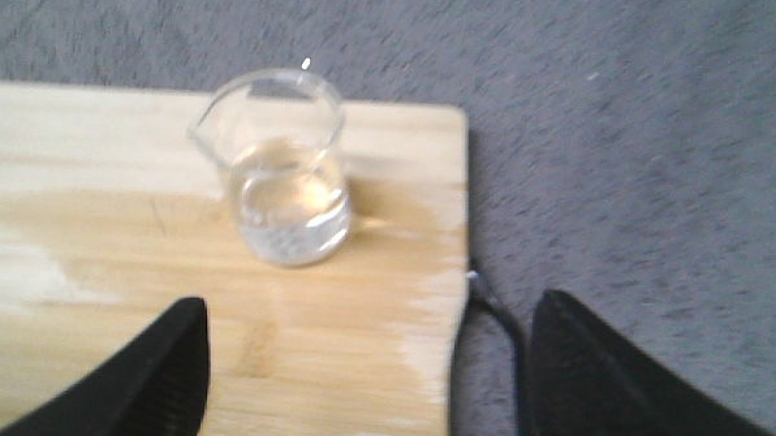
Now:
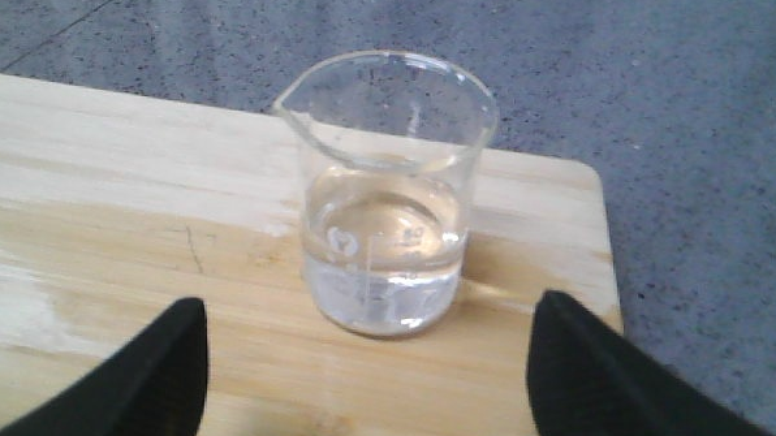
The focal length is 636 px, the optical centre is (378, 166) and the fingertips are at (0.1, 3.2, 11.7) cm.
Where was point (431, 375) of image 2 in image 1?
[330, 288]
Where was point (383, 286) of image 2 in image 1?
[289, 237]
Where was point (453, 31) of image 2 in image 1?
out of view
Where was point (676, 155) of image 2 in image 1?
[541, 82]
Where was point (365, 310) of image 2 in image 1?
[279, 252]
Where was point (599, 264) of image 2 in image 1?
[456, 192]
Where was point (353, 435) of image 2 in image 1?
[277, 333]
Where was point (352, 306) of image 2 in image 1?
[269, 251]
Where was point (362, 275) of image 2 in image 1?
[272, 232]
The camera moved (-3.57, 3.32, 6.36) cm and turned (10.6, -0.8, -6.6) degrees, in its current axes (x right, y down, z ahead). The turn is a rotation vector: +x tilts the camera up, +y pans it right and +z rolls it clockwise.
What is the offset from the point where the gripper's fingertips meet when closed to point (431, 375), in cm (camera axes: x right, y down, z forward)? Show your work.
Same point in image 1: (330, 288)
Lens distortion: small
Without the rotation = (330, 288) rotated by (-10.6, 0.8, 6.6) degrees = (315, 409)
Parallax in x = 315 - 431 = -116 px
Pixels from centre = 315 - 378 = -63 px
Depth = (focal length * move right - pixels from centre * move ahead) / parallax = (636 * (-3.57) - (-63) * 6.36) / (-116) = (-2270.52 - (-400.68)) / (-116) = -1869.84 / (-116) = 16.1 cm
Right of the camera = (x - centre x) * depth / focal length = (431 - 378) * 16.1 / 636 = 1.3 cm
Down from the camera = (y - centre y) * depth / focal length = (375 - 166) * 16.1 / 636 = 5.3 cm
From the fingertips = (right, down, depth) - fingertips = (1.3, 5.3, 16.1) - (0.1, 3.2, 11.7) = (1.2, 2.1, 4.4) cm
Between the fingers? no
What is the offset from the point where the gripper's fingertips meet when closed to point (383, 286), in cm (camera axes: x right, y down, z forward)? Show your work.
Same point in image 1: (289, 237)
Lens distortion: small
Without the rotation = (289, 237) rotated by (-10.6, 0.8, 6.6) degrees = (280, 349)
Parallax in x = 280 - 383 = -103 px
Pixels from centre = 280 - 378 = -98 px
Depth = (focal length * move right - pixels from centre * move ahead) / parallax = (636 * (-3.57) - (-98) * 6.36) / (-103) = (-2270.52 - (-623.28)) / (-103) = -1647.24 / (-103) = 16.0 cm
Right of the camera = (x - centre x) * depth / focal length = (383 - 378) * 16.0 / 636 = 0.1 cm
Down from the camera = (y - centre y) * depth / focal length = (286 - 166) * 16.0 / 636 = 3.0 cm
From the fingertips = (right, down, depth) - fingertips = (0.1, 3.0, 16.0) - (0.1, 3.2, 11.7) = (0.0, -0.2, 4.3) cm
Between the fingers? no
